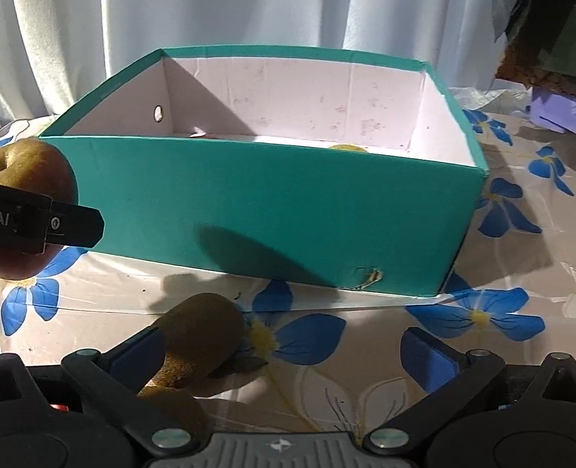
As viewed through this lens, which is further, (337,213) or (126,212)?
(126,212)

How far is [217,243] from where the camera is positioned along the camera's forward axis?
24.2 cm

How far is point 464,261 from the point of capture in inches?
10.66

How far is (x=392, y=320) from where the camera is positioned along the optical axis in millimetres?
234

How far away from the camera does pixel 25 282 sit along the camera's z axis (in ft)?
0.821

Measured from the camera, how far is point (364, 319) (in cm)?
23.5

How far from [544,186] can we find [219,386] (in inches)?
15.79

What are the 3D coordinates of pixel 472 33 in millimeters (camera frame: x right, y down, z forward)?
(282, -306, 452)

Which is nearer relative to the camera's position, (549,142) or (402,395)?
(402,395)

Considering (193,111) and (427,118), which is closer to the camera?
(427,118)

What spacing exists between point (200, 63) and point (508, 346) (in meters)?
0.384

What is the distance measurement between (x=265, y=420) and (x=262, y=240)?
0.110 metres

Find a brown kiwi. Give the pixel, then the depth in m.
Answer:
(199, 334), 0.185 m

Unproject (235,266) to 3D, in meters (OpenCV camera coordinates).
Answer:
(-0.037, 0.023, 0.257)

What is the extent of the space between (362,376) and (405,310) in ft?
0.193

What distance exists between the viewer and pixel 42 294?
242 mm

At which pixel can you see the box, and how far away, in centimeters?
(275, 205), 21.1 centimeters

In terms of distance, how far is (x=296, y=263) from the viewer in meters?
0.243

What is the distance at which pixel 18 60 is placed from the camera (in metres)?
0.428
